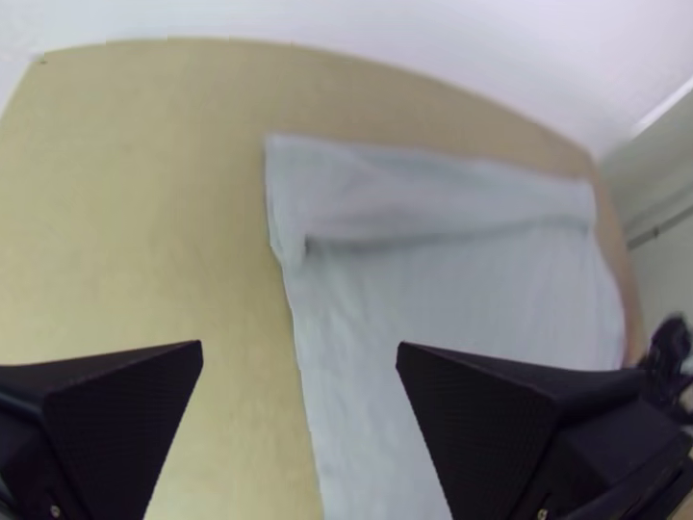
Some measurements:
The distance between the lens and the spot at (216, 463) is 195 mm.
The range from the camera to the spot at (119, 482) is 47 mm.
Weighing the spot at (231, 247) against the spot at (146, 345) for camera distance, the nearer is the spot at (146, 345).
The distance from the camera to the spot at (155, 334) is 210 mm.
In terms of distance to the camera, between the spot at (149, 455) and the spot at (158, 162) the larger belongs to the spot at (158, 162).
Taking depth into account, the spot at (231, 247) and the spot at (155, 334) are 93 mm apart.
